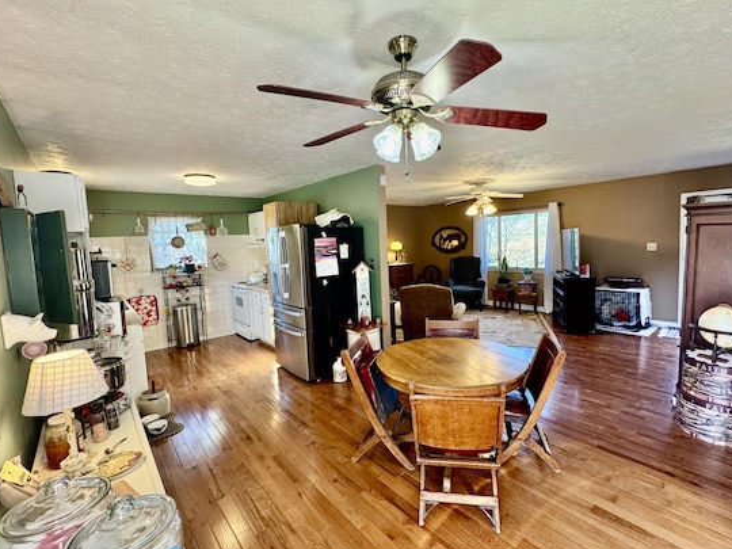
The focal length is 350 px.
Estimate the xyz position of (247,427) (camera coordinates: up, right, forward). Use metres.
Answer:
(-1.29, -0.99, 3.07)

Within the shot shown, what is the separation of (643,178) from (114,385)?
6815 mm

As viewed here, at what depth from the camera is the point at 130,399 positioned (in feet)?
7.63

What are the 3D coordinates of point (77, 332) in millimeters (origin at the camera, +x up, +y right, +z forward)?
(-340, -1674, 2201)

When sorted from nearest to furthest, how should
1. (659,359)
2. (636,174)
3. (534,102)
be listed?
(534,102) → (659,359) → (636,174)

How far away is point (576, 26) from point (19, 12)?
82.1 inches

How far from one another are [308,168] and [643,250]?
515 cm

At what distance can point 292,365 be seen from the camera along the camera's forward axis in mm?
4200

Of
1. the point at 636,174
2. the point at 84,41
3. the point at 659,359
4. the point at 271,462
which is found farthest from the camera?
the point at 636,174

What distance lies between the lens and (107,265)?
3103 mm

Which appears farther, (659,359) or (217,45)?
(659,359)

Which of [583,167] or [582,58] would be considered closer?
[582,58]

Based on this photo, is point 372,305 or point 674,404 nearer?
point 674,404

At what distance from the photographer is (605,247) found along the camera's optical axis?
5548 mm

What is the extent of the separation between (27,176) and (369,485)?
2.77m

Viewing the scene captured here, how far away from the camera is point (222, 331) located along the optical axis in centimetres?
615

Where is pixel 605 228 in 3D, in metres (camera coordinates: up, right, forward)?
(0.77, 4.00, 5.51)

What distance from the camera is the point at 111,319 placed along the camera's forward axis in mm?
2892

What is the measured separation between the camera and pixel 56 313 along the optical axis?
1.95 m

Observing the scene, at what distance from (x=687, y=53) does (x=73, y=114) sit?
11.3 feet

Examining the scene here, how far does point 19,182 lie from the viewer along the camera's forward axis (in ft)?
7.13

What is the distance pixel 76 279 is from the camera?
7.12 ft

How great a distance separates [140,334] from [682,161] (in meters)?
6.28
